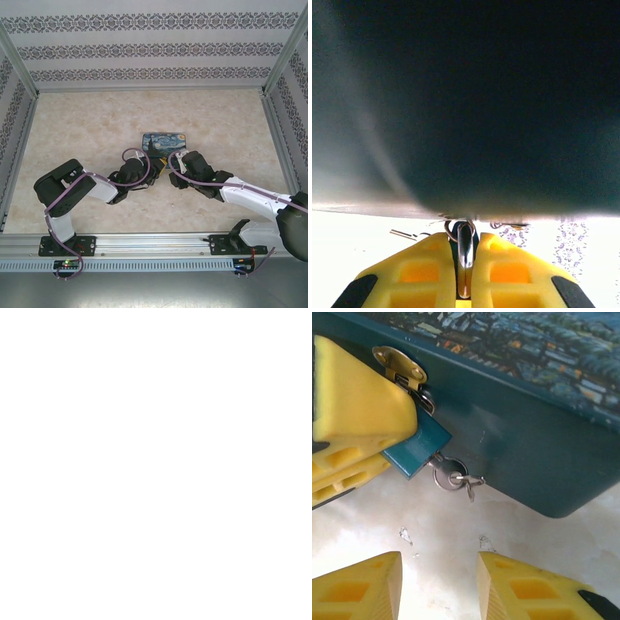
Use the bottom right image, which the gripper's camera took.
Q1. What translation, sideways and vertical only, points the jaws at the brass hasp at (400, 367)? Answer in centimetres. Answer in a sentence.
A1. To point right at the brass hasp at (400, 367), I need to shift 1cm left and 7cm up.

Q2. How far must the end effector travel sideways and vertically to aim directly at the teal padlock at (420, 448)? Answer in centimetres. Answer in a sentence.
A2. In the plane normal to the approach direction, the tool must move to align with the teal padlock at (420, 448) by 1cm left and 4cm up.

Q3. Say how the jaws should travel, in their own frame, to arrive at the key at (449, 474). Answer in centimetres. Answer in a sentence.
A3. In the end effector's own frame, reaching the key at (449, 474) takes a move of 0cm right, 3cm up and 2cm forward.

